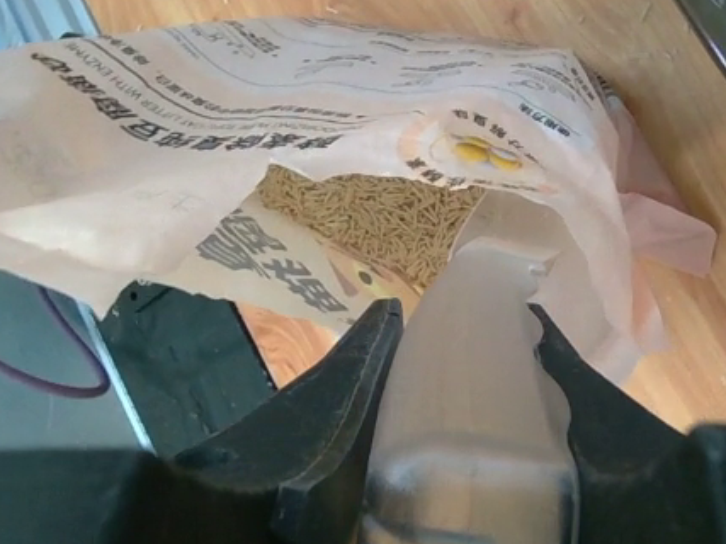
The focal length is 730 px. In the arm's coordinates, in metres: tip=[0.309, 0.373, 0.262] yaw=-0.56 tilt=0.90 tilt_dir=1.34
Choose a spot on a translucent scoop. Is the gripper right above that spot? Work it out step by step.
Translucent scoop: pixel (473, 495)
Where the gripper would land: (628, 243)
Gap right in the image ~ 0.037 m (measured in the arm's xy plane; from this camera angle, the point appears left of the landing spot)
Gap up in the image ~ -0.006 m
Image right, in the arm's axes = (cos(yaw), sin(yaw)) = (cos(-0.56), sin(-0.56)) = (0.847, -0.531)
Image up, in the arm's axes = (-sin(yaw), cos(yaw)) = (0.531, 0.847)
Move = gap right * image right + gap up * image up = 0.037 * (0.847, -0.531) + (-0.006) * (0.531, 0.847) = (0.028, -0.025) m
Target = tip + move = (0.309, 0.373) + (0.028, -0.025) = (0.337, 0.348) m
Distance to move = sqrt(0.028**2 + (-0.025)**2) = 0.038 m
Lined up (within 0.02 m)? 0.038 >= 0.02, so no
